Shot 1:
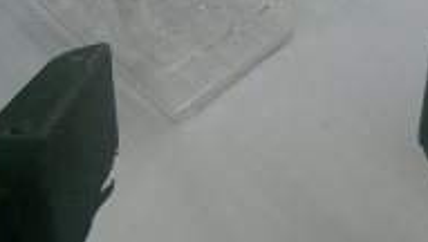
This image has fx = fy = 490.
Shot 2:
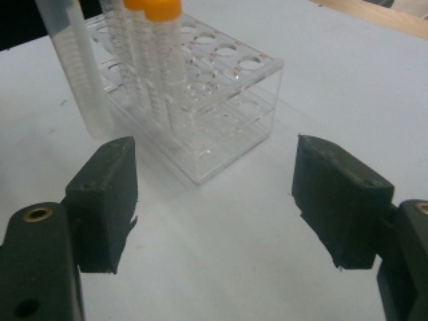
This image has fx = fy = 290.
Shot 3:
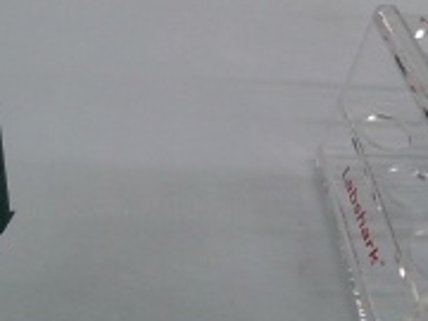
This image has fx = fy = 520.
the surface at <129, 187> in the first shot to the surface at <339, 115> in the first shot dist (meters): 0.098
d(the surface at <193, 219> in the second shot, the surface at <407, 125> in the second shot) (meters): 0.205
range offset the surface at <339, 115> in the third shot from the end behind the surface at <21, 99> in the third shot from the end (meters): 0.139
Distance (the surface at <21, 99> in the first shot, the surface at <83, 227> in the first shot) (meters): 0.024
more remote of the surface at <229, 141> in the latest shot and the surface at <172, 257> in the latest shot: surface at <229, 141> in the latest shot
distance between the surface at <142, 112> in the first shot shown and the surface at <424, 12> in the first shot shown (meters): 0.158
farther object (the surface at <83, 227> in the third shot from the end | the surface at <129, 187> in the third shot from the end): surface at <129, 187> in the third shot from the end
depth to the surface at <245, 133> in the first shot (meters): 0.221
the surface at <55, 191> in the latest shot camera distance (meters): 0.187
